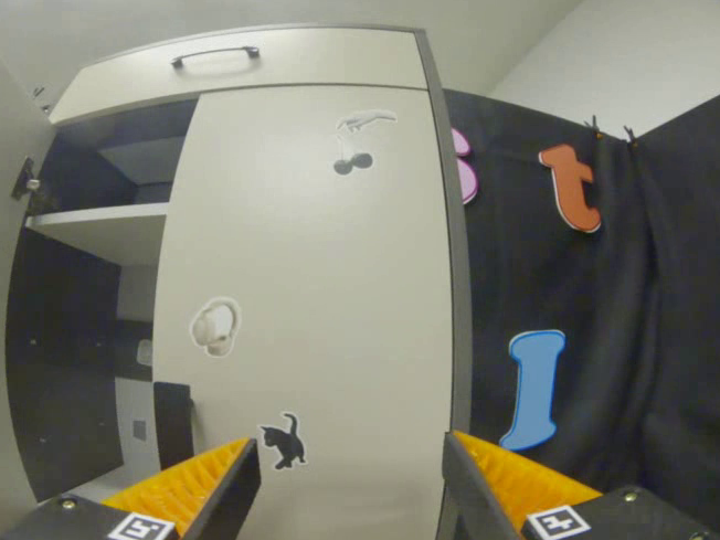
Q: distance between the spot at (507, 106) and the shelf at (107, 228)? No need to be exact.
Looks like 0.98 m.
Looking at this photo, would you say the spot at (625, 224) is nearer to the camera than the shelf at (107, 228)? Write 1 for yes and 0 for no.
0
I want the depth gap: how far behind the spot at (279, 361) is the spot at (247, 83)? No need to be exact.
Close to 0.08 m.
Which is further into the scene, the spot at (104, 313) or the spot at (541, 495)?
My answer is the spot at (104, 313).
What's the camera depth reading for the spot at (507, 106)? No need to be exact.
The camera is 0.84 m from the spot at (507, 106).
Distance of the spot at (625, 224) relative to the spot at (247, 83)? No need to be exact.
About 0.98 m apart.
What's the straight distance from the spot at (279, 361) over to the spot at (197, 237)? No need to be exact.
The distance is about 0.14 m.
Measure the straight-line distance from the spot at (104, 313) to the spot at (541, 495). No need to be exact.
Roughly 0.67 m.
